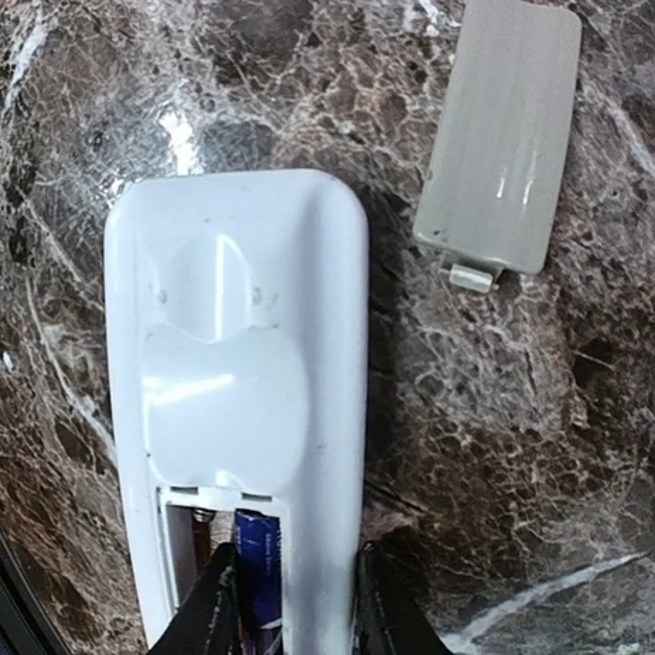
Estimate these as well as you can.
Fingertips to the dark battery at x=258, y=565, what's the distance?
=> Approx. 0.012 m
